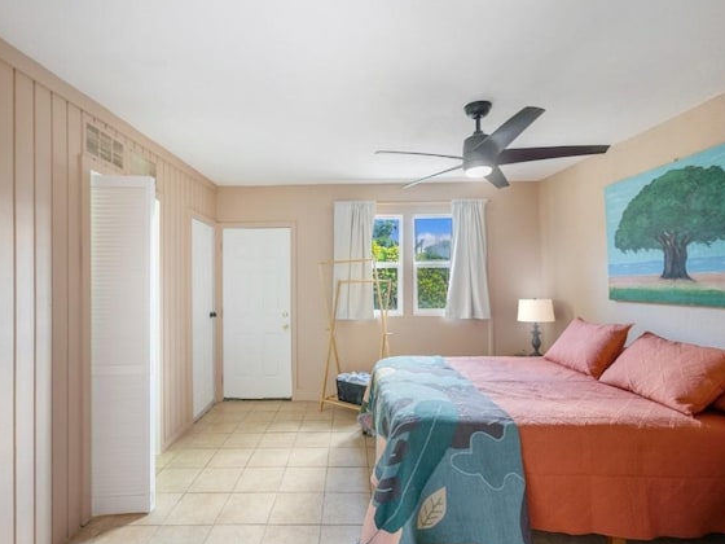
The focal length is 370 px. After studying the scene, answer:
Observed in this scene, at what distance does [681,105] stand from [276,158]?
10.0ft

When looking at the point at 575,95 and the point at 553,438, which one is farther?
the point at 575,95

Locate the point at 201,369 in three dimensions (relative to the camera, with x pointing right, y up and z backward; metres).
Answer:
(-1.72, -1.04, -3.83)

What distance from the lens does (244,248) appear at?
4329 millimetres

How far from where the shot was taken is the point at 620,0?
157 centimetres

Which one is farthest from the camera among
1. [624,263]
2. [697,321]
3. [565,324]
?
[565,324]

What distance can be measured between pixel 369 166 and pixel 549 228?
215 centimetres

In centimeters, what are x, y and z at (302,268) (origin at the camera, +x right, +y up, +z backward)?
(-72, 4, -432)

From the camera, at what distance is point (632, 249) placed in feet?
9.93

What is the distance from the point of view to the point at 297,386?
4.28m

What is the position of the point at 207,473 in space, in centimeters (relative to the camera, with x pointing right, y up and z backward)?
(-115, -149, -267)

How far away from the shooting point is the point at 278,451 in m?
3.01

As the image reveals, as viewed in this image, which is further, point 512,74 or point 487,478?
point 512,74

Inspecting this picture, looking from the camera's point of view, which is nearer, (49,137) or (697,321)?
(49,137)

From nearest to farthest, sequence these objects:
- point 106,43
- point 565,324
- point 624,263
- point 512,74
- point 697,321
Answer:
point 106,43
point 512,74
point 697,321
point 624,263
point 565,324

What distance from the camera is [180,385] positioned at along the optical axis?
333cm

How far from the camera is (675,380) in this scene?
6.81 ft

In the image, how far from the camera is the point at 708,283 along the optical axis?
2.43 meters

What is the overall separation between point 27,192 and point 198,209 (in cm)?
209

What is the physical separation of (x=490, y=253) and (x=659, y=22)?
2801mm

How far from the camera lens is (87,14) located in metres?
1.54

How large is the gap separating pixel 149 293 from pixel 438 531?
2.04 meters

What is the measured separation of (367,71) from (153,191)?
1450 mm
